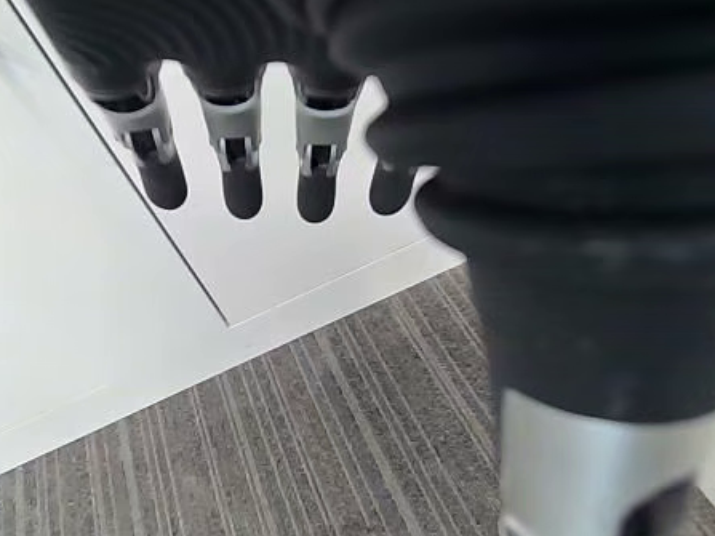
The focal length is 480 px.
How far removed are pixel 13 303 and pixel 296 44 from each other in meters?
0.47

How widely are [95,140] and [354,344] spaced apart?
0.41 metres

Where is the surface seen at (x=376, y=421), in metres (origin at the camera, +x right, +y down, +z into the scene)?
(0.024, 0.185, 0.596)

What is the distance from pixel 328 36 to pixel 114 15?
3.6cm

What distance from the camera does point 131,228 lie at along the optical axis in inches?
16.48

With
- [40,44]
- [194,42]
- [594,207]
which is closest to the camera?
[594,207]

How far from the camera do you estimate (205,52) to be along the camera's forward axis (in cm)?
7.9

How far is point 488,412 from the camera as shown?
58.4 cm

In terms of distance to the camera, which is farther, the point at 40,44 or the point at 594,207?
the point at 40,44

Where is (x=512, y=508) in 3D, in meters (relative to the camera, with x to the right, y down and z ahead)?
(0.023, 0.035, 0.074)

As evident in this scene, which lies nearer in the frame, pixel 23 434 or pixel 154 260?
pixel 154 260

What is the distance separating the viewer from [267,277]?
0.56 metres

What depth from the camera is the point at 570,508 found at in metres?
0.07

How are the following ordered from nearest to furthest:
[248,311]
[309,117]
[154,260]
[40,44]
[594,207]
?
[594,207] < [309,117] < [40,44] < [154,260] < [248,311]

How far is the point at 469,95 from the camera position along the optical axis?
54mm

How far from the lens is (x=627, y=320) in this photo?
2.35 inches

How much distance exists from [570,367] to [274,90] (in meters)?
0.35

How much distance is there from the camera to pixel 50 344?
489mm

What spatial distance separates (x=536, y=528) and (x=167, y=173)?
144mm

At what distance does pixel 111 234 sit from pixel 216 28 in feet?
1.29

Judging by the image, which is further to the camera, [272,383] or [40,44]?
[272,383]

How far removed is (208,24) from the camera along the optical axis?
7.2 centimetres

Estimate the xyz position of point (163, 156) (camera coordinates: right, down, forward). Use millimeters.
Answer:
(-62, -36, 152)
